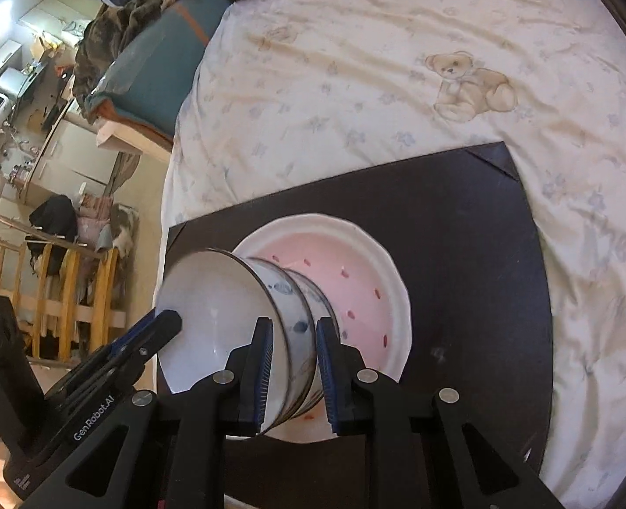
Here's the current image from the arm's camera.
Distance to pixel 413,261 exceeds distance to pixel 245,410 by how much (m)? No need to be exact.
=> Roughly 0.16 m.
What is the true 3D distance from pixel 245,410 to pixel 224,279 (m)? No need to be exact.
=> Roughly 0.09 m.
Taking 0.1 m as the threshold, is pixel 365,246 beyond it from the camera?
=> Yes.
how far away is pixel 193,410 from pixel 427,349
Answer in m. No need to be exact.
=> Roughly 0.19 m.
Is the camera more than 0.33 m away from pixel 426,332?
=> No.
